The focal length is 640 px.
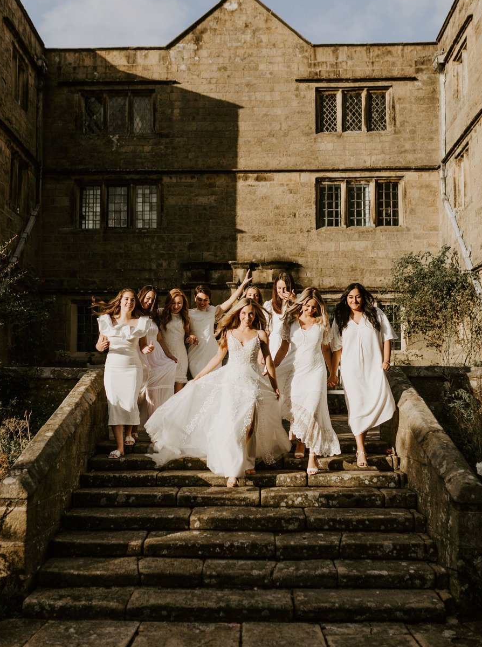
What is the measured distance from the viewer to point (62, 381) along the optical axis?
9.04 meters

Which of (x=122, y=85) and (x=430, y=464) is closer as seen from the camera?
(x=430, y=464)

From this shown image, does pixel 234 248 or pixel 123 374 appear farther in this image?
pixel 234 248

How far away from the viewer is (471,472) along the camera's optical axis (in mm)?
5314

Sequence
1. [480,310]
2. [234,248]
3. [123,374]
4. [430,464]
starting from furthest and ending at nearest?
[234,248], [480,310], [123,374], [430,464]

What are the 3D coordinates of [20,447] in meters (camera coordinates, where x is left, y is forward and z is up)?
(2.45, 7.17, -1.37)

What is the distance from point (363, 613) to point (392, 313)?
11.3 metres

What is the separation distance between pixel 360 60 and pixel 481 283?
6.74m

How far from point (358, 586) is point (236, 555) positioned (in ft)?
3.39

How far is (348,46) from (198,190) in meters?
5.24

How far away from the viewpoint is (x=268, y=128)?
52.0 ft

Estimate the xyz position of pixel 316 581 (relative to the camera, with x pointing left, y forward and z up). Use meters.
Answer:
(-0.61, 5.16, -2.07)

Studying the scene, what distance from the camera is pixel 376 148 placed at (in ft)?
51.8

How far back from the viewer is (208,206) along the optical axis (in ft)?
52.0

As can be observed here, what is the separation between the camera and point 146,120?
16250mm

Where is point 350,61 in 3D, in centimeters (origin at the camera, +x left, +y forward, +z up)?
(-276, 1603, 657)

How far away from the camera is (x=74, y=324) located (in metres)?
16.0

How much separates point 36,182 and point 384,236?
8.70 m

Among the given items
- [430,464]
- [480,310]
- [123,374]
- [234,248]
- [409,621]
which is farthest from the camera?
[234,248]

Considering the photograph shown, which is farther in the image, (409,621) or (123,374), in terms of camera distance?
(123,374)

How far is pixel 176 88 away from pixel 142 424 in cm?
1055

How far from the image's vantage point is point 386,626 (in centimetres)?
471

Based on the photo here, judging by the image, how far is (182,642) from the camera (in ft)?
14.6
